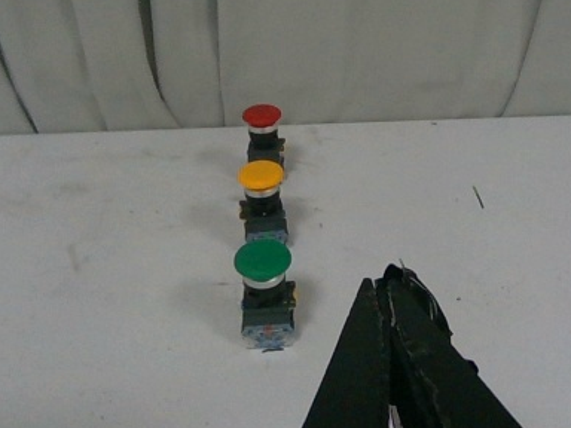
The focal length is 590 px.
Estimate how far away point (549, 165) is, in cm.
61.7
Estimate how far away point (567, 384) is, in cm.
39.2
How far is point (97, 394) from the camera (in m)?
0.393
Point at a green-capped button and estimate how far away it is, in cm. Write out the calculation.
Position in the image: (263, 260)
Endpoints: (235, 260), (290, 260)
Size in pixels = 290 − 235 = 55 px
True size ≈ 3.6 cm
Distance from the camera = focal length × true size / size in pixels = 590 × 3.6 / 55 = 38.6 cm
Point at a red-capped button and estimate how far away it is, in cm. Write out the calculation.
Position in the image: (259, 116)
Endpoints: (243, 115), (280, 115)
Size in pixels = 280 − 243 = 37 px
True size ≈ 3.6 cm
Distance from the camera = focal length × true size / size in pixels = 590 × 3.6 / 37 = 57.4 cm
